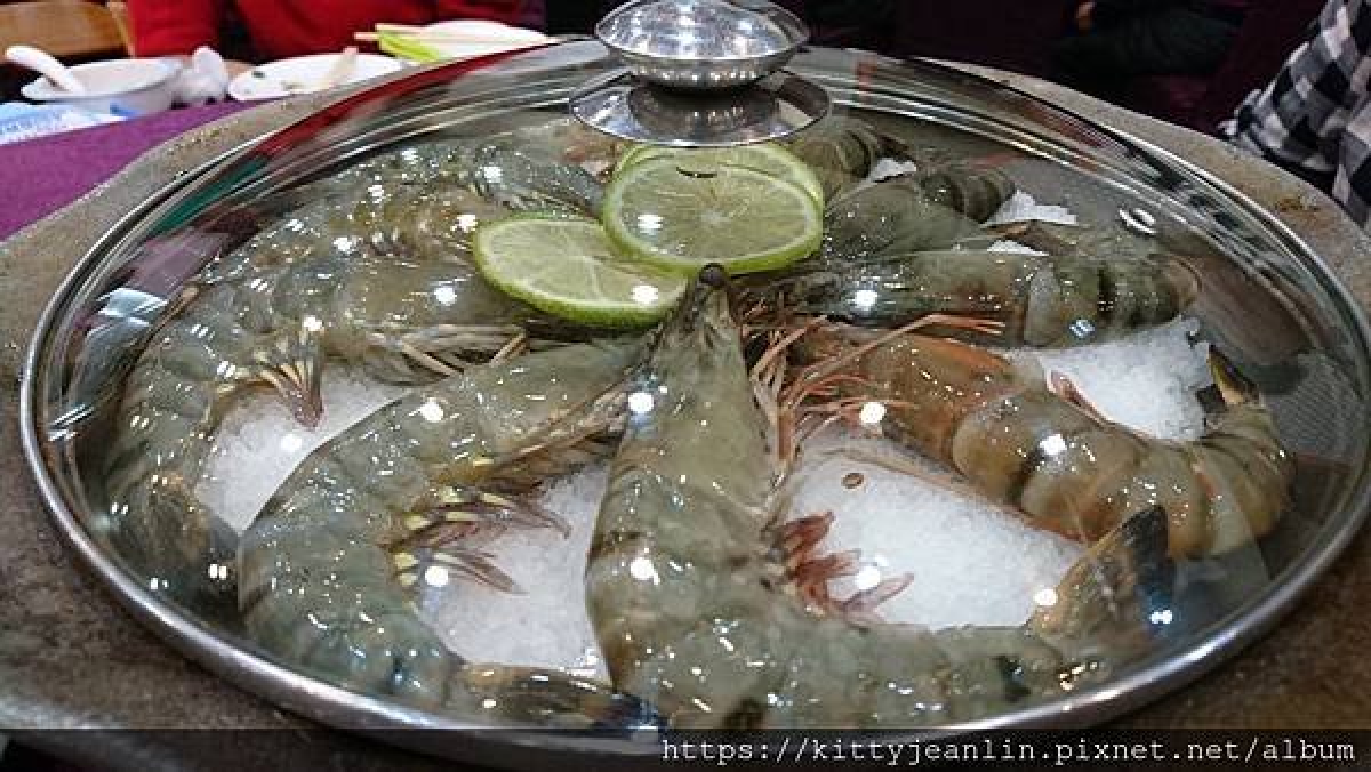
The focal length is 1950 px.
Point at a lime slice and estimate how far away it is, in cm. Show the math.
Position in the image: (711, 218)
Edges: (604, 206), (821, 229)
Apparent size = √((821 − 604)² + (229 − 206)²) = 218 px
Physical size ≈ 5.3 cm
Distance = focal length × physical size / apparent size = 1950 × 5.3 / 218 = 47.4 cm
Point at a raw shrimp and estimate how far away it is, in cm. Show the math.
Position in the image: (746, 601)
Edges: (604, 501), (1084, 684)
Apparent size = √((1084 − 604)² + (684 − 501)²) = 514 px
Physical size ≈ 10.5 cm
Distance = focal length × physical size / apparent size = 1950 × 10.5 / 514 = 39.8 cm
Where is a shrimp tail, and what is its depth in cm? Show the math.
Position in the image: (551, 697)
Edges: (460, 681), (659, 718)
Apparent size = √((659 − 460)² + (718 − 681)²) = 202 px
Physical size ≈ 4.0 cm
Distance = focal length × physical size / apparent size = 1950 × 4.0 / 202 = 38.6 cm
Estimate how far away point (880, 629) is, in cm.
40.0
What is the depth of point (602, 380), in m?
0.458
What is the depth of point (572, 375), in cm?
45.9
